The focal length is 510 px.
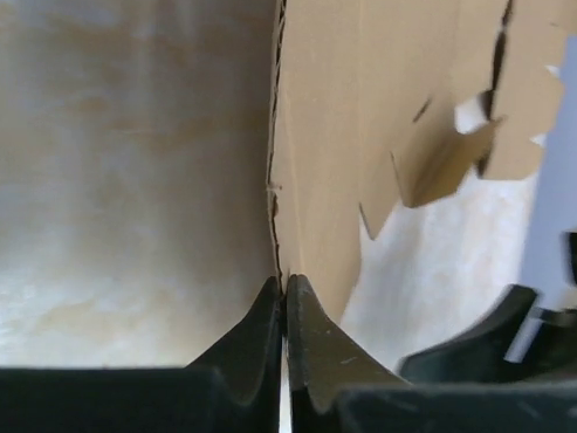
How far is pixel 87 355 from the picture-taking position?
0.180 metres

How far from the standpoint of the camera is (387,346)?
0.389m

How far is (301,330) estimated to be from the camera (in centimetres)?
10.3

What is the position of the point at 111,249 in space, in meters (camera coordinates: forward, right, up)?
(0.181, -0.063, -0.012)

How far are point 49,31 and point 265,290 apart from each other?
0.332ft

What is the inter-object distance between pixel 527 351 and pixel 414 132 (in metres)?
0.164

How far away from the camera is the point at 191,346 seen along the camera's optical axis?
0.724 feet

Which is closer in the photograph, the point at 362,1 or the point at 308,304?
the point at 308,304

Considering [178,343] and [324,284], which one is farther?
[324,284]

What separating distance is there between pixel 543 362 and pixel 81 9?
1.046 feet

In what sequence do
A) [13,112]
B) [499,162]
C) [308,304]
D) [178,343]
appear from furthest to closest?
[499,162]
[178,343]
[13,112]
[308,304]

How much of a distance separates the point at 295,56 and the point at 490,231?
0.403m

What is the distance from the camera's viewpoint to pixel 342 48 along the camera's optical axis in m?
0.262

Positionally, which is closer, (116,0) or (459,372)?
(116,0)

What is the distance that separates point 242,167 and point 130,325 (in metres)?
0.083

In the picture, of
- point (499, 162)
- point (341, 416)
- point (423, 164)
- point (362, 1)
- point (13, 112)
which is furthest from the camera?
point (499, 162)

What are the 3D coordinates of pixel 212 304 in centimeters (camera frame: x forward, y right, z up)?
(22.7, -3.4, -4.0)

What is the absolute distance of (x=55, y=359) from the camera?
170 millimetres

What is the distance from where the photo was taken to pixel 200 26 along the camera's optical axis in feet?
0.641

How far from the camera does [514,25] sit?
47.9 cm

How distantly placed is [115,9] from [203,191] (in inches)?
3.00

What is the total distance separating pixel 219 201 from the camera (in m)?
0.220

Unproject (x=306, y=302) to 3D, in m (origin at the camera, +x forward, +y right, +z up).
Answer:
(0.122, 0.004, -0.021)
